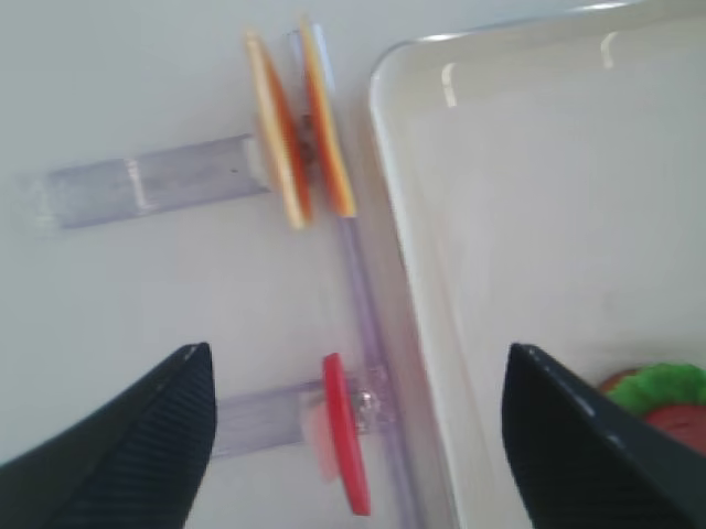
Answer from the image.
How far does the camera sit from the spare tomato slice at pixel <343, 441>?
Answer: 24.1 centimeters.
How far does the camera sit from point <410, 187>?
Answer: 31.5 centimeters.
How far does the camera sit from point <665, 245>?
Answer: 32.1 centimeters.
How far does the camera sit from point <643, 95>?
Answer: 31.3 centimeters.
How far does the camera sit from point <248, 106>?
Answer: 31.0 centimeters.
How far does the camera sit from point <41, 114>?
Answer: 30.8 centimeters.
